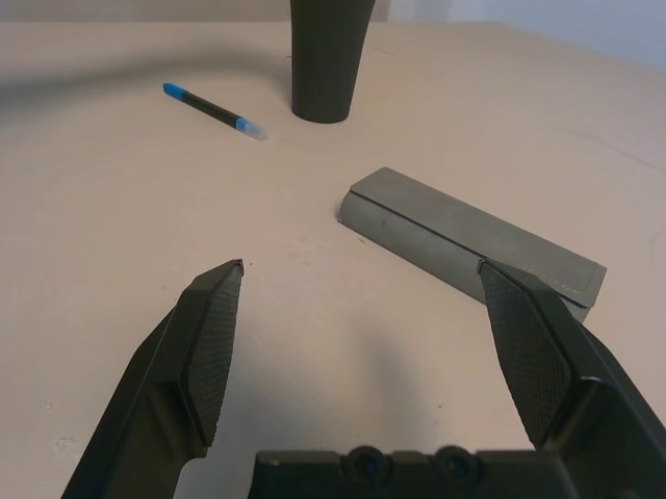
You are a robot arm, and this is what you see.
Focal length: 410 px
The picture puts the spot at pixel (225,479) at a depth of 16.3 cm.
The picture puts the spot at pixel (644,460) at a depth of 6.6 cm.
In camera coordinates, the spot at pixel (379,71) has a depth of 57.6 cm.
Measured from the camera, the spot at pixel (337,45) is 36.9 cm away.
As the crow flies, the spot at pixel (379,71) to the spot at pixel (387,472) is 59.2 cm.
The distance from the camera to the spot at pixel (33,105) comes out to 36.6 cm.
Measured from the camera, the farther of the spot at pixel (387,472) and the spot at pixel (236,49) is the spot at pixel (236,49).
